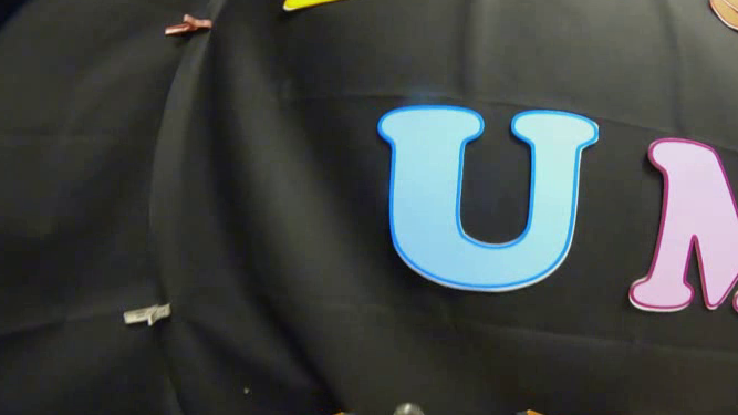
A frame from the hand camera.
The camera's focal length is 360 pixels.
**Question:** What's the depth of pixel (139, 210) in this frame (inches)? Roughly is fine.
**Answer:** About 25in.

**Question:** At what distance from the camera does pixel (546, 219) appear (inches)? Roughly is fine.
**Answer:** It's roughly 18in from the lens.

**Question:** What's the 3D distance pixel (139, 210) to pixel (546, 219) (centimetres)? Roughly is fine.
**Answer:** It's about 77cm.

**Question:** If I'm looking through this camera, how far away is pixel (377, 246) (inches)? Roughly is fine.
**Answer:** It's 22in away.

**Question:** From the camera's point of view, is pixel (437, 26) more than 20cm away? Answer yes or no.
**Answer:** yes

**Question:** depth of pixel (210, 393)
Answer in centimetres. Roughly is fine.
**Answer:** 67cm from the camera.

